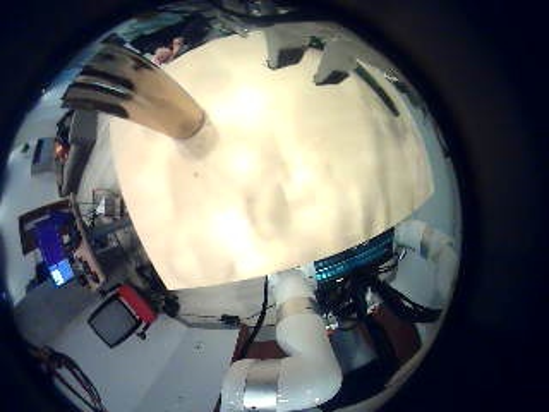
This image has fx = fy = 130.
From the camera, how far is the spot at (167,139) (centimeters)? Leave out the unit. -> 27.7
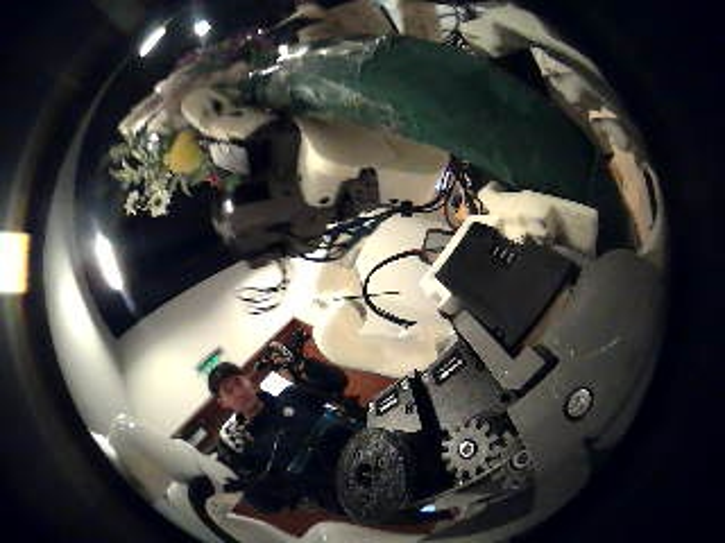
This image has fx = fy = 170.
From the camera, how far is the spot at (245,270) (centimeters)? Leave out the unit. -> 241.5
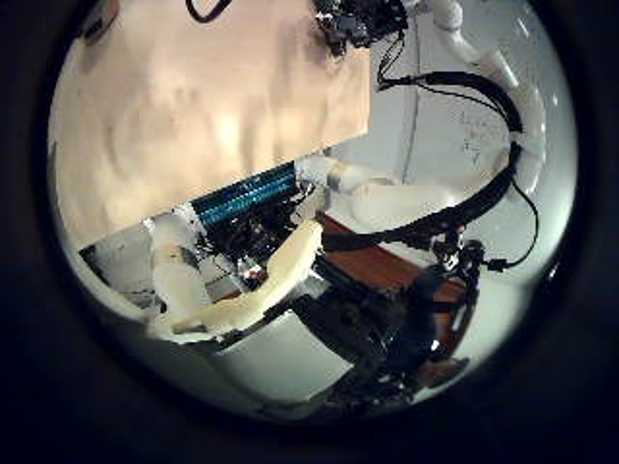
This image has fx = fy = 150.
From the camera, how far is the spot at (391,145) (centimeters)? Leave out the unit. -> 107.0
